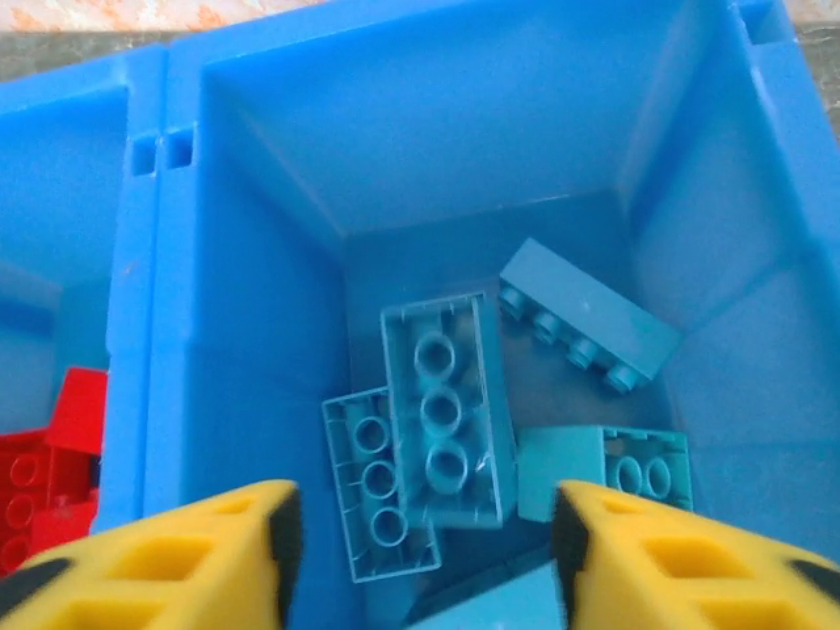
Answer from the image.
1. Turn this picture through a full turn: is the light blue brick at (605, 331) then on the right or left of it?
Right.
2. If this photo were mirrored left to right, would the light blue brick at (605, 331) end up on the right half?
No.
